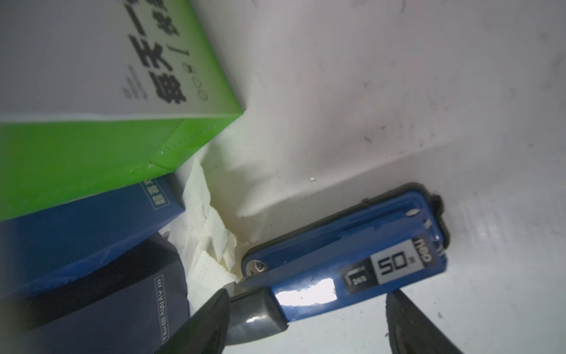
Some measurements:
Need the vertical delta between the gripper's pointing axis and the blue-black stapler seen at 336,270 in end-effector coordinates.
0.013 meters up.

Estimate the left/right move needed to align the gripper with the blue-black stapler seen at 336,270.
0.016 meters right.

